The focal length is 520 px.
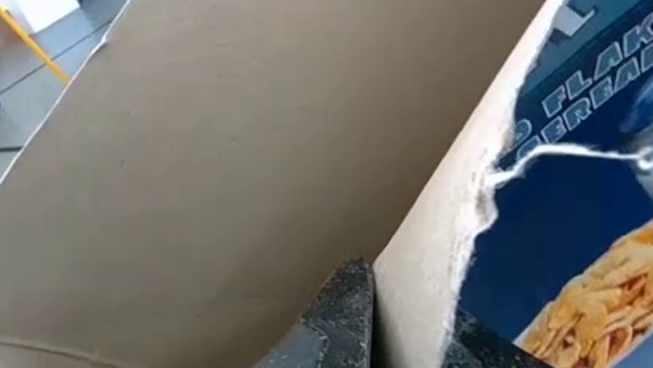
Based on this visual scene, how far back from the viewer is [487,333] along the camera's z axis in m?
0.071

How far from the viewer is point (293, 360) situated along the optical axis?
0.210ft

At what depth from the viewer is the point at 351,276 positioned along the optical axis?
0.095 metres

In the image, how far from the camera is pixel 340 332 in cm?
7.2

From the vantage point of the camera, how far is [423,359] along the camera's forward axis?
6.6 centimetres

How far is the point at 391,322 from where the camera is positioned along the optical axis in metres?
0.082
